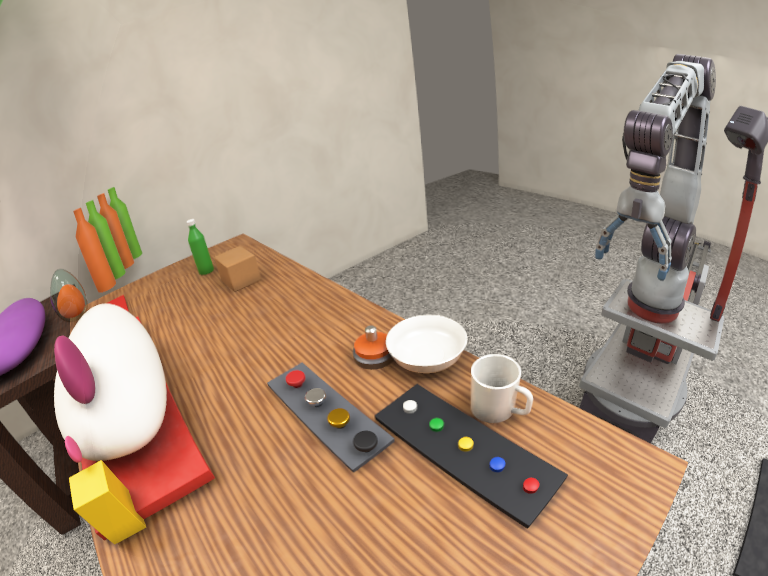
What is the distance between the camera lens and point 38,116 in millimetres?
1254

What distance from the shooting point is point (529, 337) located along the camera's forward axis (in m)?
2.027

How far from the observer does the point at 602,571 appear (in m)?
0.399

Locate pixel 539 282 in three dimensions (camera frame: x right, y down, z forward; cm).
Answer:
(105.3, -3.7, 249.8)

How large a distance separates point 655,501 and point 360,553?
490mm

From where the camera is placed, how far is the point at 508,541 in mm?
481

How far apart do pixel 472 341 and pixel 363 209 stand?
4.476ft

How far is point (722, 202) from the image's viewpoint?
252.3 centimetres

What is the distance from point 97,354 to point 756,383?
2.707 m

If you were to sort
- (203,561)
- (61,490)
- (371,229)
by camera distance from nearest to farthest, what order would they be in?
1. (203,561)
2. (61,490)
3. (371,229)

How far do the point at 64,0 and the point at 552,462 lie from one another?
2.621 meters

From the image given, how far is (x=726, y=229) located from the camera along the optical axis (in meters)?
2.578

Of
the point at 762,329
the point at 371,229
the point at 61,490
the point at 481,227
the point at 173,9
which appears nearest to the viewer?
the point at 61,490

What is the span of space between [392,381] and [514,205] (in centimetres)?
345.1

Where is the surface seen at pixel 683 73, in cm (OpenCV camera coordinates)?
(60.8, -43.6, 54.1)

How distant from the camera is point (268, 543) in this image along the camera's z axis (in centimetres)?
51.4

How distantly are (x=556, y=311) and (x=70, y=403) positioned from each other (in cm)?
232.3

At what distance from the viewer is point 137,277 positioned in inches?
75.40

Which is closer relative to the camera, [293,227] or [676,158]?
[676,158]

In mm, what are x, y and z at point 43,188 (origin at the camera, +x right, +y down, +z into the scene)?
(-1724, -504, 1397)

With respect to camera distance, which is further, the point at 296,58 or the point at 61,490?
the point at 296,58

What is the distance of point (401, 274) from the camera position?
110.35 inches
